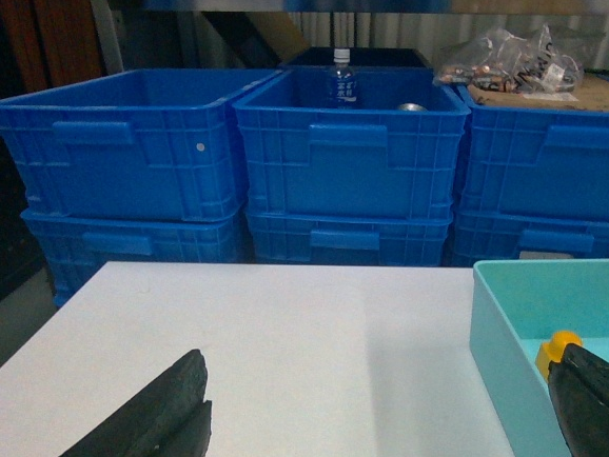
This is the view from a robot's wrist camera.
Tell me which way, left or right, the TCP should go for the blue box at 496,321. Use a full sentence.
The lateral correction needed for the blue box at 496,321 is to the right.

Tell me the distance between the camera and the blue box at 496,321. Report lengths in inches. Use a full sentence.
Measured from the camera, the blue box at 496,321 is 14.7 in away.

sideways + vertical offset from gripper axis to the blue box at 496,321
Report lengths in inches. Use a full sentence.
To center the blue box at 496,321 on the tool axis, the gripper moves 4.9 in right and 6.6 in down.

